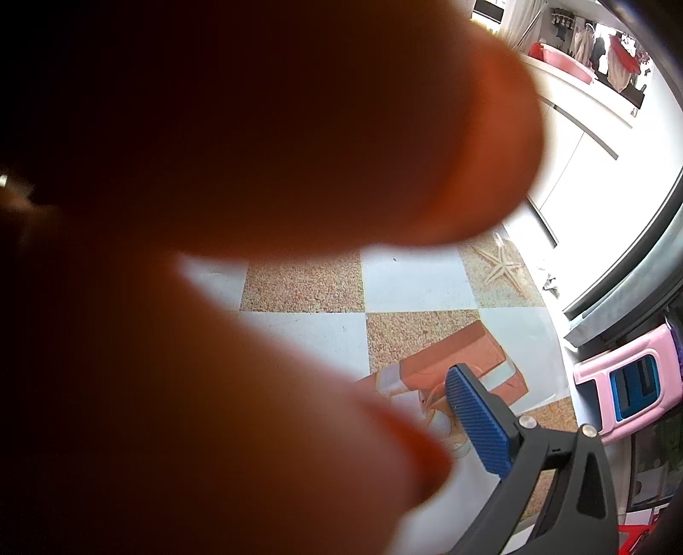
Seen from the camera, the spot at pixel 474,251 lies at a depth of 162 millimeters.
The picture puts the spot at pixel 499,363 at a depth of 117 millimeters.
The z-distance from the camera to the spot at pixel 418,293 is 143 millimeters.
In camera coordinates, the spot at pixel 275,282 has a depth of 143 millimeters.
